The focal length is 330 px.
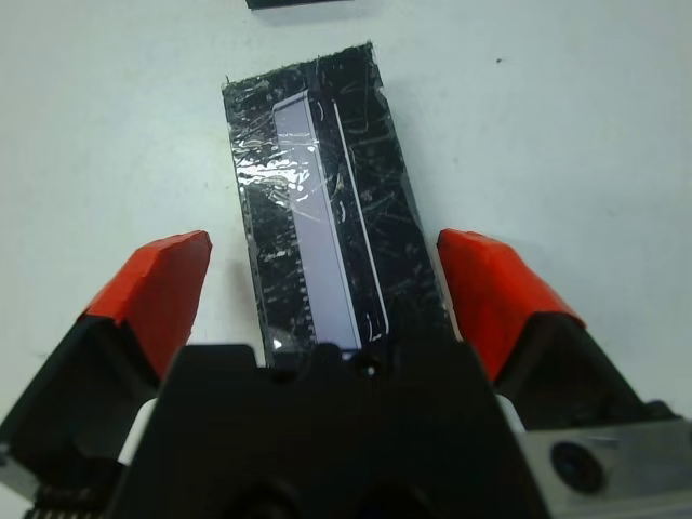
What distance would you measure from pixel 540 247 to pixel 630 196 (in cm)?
4.4

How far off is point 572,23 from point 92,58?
0.248 meters

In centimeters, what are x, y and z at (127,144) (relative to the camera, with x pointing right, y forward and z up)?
(-10.2, 16.7, 6.6)

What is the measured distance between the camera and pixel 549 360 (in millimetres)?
73

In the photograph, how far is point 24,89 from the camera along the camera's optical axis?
0.597ft

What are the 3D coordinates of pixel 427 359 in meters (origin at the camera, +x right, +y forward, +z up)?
(0.018, 0.057, -0.015)

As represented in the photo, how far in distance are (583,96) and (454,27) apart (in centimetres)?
6.8

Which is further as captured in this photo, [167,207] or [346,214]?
[167,207]

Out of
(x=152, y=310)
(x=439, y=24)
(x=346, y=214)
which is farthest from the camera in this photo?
(x=439, y=24)

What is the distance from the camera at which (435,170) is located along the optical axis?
147mm

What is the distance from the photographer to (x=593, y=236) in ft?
0.440

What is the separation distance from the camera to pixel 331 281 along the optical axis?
0.112 meters

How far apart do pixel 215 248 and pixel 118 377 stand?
8.5 centimetres

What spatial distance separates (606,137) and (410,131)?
84mm

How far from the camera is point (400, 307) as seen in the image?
107mm

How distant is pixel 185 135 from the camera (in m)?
0.165

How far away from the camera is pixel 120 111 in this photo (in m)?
0.170

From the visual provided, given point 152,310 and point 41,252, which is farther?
point 41,252

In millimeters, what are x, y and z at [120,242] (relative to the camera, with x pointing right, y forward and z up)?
(-101, 160, 14)

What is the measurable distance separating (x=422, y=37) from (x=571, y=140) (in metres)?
0.084

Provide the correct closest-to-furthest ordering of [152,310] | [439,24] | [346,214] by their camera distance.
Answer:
[152,310], [346,214], [439,24]

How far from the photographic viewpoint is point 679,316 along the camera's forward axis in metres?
0.125

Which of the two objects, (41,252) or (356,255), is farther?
(41,252)
